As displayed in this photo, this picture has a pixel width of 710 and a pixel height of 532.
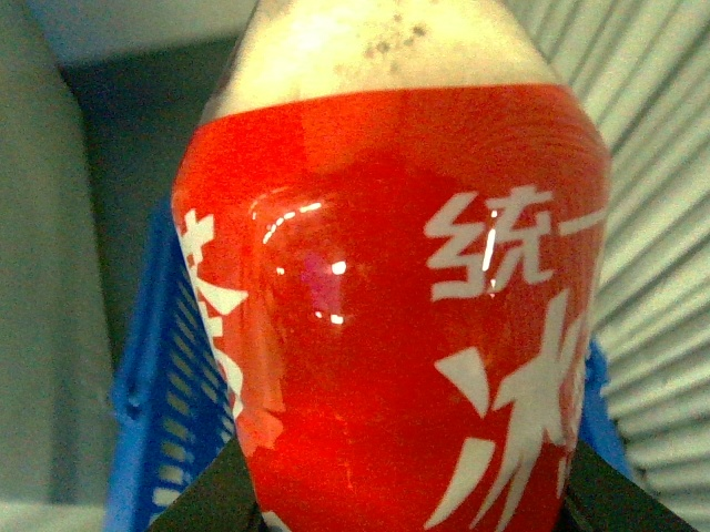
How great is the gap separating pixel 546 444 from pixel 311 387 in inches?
1.44

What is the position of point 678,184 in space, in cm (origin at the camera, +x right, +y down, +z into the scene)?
(24.8, -6.7, 33.5)

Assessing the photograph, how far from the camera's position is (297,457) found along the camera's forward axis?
0.205ft

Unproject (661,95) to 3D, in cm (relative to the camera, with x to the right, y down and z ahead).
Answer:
(23.1, -13.3, 33.0)

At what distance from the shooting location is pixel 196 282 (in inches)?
2.79

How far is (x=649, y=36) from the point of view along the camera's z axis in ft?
1.05

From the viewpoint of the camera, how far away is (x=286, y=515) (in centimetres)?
6.5

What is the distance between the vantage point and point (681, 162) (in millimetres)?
328

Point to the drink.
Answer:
[387, 309]

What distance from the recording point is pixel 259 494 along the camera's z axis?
2.63 inches

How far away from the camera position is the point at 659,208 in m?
0.36

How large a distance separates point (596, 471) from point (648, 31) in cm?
37.2

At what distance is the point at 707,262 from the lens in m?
0.34
